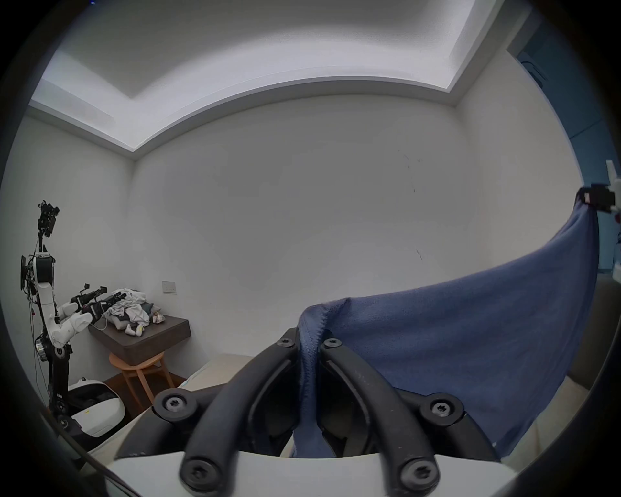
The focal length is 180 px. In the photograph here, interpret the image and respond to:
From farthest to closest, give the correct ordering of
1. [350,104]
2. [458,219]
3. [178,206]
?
1. [178,206]
2. [350,104]
3. [458,219]

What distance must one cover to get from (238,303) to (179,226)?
755mm

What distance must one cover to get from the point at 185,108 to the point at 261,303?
69.28 inches

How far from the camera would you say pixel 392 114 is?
1006mm

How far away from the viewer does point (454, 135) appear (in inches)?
37.07

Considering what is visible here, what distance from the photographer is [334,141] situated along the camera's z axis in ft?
3.440

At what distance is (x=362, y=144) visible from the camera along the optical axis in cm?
102.8

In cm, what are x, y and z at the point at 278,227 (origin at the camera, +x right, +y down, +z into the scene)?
(-19.1, -13.1, 107.4)

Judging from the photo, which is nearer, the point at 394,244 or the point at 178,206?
the point at 394,244

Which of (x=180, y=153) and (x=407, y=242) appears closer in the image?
(x=407, y=242)

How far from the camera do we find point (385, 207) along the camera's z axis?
100.6 cm

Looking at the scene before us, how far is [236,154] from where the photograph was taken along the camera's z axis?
3.694 ft

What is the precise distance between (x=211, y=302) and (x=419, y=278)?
135.7cm

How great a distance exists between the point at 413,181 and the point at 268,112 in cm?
114.0

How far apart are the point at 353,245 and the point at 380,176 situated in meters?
0.456

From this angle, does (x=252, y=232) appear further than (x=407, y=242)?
Yes

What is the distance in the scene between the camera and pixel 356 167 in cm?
103.0

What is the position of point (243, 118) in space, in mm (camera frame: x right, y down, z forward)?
(-523, -1023, 1137)

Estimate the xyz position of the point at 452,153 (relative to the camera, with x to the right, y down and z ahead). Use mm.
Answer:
(1013, -687, 948)

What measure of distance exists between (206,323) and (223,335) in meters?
0.160

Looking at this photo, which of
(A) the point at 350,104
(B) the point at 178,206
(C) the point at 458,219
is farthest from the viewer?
(B) the point at 178,206

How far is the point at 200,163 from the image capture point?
1.165m

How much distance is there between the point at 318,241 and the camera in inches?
41.14
